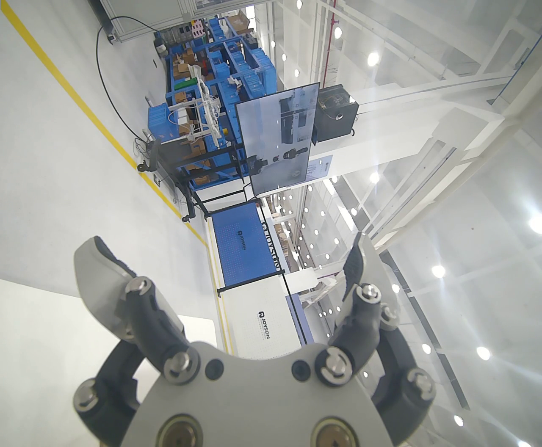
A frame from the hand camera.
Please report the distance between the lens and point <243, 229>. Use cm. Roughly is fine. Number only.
360
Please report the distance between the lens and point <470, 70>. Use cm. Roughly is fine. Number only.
288
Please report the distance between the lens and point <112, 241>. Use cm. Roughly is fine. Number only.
124
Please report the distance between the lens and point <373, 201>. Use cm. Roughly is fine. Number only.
634
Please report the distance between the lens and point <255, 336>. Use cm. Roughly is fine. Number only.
290
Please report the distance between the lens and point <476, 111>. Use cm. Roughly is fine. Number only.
297
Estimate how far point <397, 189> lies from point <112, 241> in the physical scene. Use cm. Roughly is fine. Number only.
617
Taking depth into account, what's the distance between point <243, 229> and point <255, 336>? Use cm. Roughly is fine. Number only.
170
